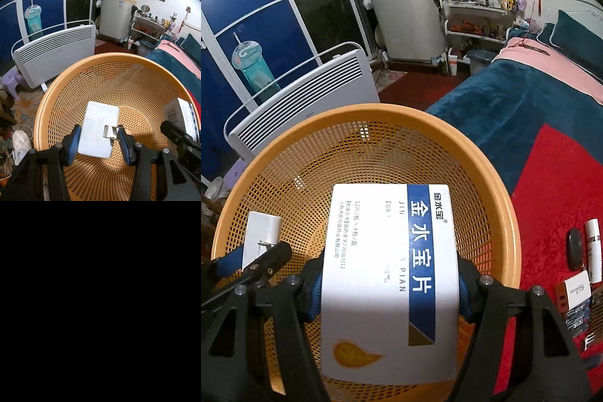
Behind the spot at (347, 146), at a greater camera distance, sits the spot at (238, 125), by 32.2 cm.
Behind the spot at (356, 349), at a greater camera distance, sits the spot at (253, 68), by 65.5 cm.
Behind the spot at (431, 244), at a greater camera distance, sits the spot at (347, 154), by 11.9 cm.
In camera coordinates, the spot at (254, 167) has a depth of 16.6 cm.
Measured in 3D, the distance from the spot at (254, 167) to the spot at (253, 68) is 126.9 cm.
